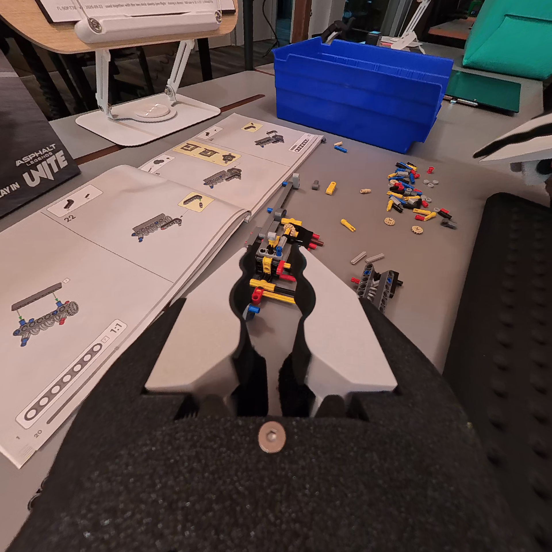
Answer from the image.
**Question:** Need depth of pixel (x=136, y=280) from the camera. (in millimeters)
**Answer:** Close to 212 millimetres.

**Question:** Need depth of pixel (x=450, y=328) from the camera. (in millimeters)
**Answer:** Close to 209 millimetres.

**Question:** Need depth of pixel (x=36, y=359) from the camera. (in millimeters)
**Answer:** Close to 169 millimetres.

